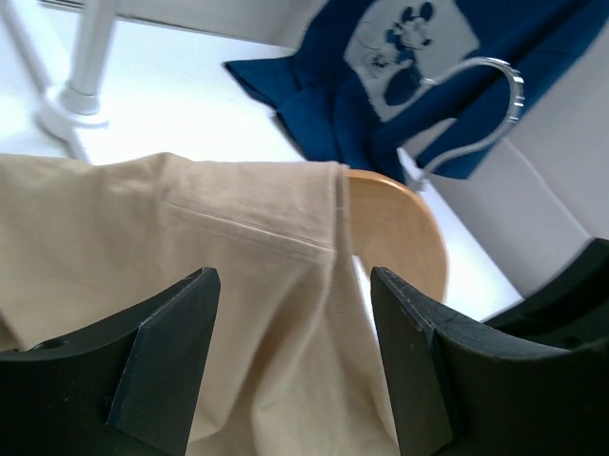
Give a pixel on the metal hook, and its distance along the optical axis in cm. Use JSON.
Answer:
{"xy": [515, 90], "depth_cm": 47.7}

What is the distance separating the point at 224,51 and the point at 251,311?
54.8 centimetres

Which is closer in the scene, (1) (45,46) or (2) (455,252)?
(1) (45,46)

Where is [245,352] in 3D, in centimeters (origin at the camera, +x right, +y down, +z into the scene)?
(-3.1, 6.1, 18.8)

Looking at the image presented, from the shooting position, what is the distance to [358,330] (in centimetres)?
20.3

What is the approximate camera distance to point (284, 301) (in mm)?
175

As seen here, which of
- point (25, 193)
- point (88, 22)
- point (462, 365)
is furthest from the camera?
point (88, 22)

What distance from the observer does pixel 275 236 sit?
0.16 metres

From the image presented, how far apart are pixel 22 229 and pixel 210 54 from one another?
465mm

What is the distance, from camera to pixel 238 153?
478mm

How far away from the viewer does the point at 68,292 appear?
213mm

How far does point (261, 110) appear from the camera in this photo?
56.2 centimetres

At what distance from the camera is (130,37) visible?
19.39 inches

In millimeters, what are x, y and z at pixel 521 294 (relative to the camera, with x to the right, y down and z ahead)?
(423, 122, 728)

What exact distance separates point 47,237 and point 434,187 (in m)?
0.73

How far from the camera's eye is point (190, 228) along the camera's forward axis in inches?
6.82

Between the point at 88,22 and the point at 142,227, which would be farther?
the point at 88,22

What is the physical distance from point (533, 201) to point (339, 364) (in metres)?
0.63
